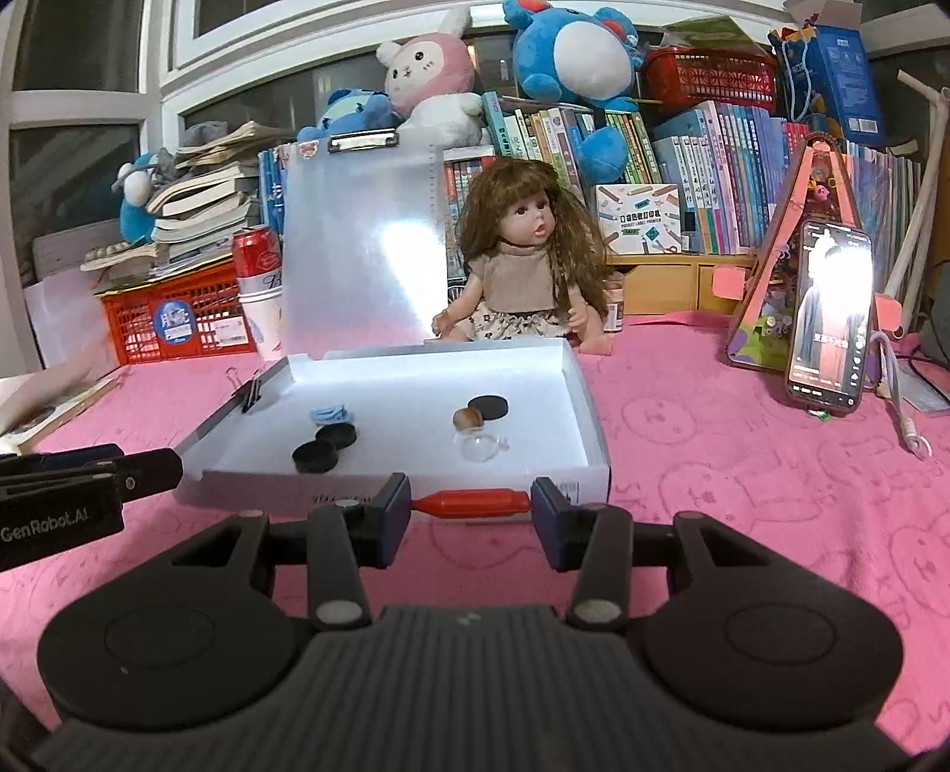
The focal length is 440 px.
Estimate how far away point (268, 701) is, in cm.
3.7
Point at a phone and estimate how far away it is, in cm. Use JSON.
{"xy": [836, 258], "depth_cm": 28.3}
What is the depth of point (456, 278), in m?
0.56
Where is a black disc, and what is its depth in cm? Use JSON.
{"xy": [341, 435], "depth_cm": 33.4}
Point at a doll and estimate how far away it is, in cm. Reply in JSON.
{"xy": [532, 245], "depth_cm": 48.5}
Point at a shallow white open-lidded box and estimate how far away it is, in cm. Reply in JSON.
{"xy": [401, 395], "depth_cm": 40.9}
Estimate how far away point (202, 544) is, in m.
0.07
